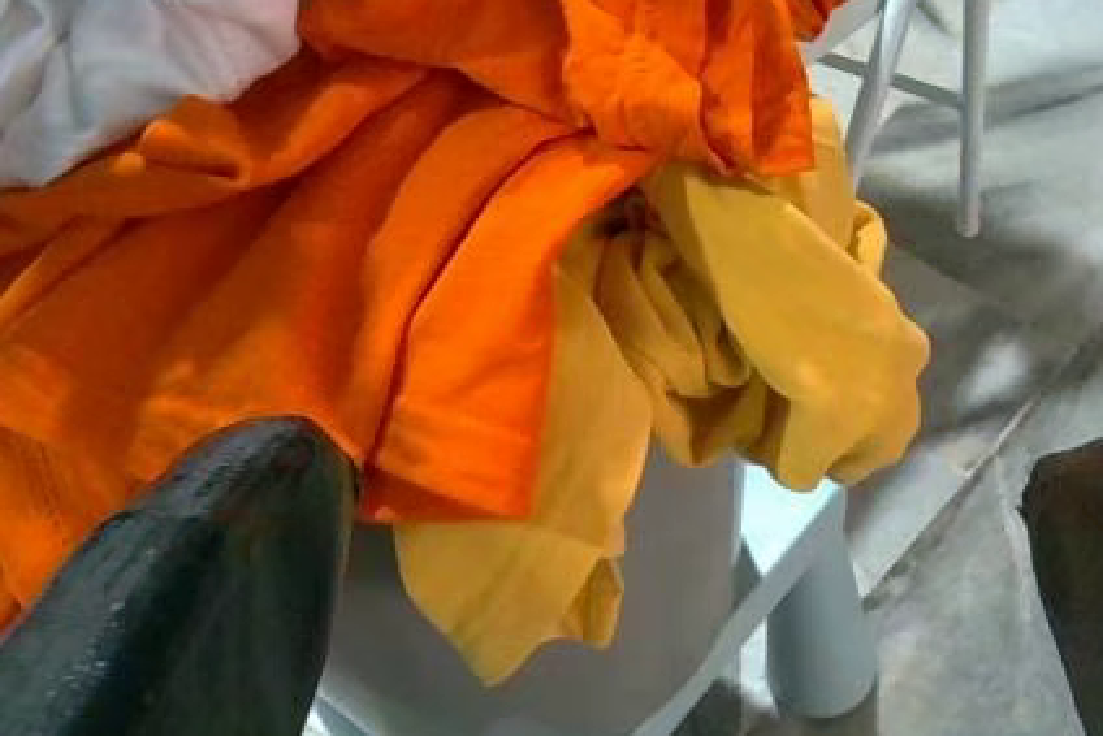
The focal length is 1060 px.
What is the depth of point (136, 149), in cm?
25.8
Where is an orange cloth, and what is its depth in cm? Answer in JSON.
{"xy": [329, 248], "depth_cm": 26.5}
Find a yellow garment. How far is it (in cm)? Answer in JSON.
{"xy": [727, 310], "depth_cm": 27.7}
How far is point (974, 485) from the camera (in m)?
0.96
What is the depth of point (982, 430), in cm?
99.5
